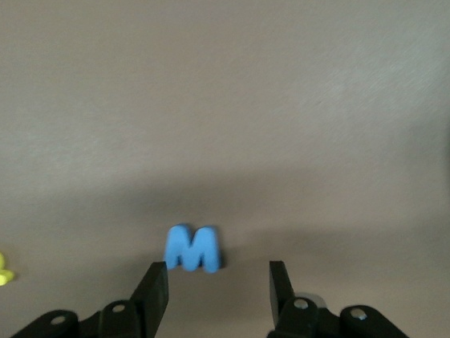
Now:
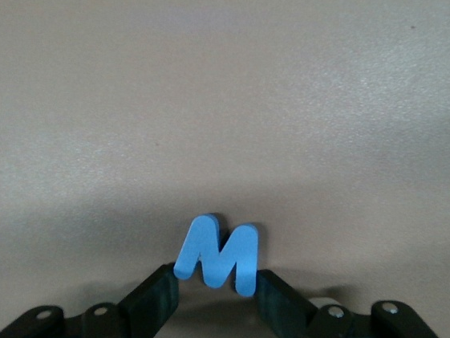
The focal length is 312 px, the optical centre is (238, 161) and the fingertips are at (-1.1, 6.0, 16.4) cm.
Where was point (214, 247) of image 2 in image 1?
[186, 245]
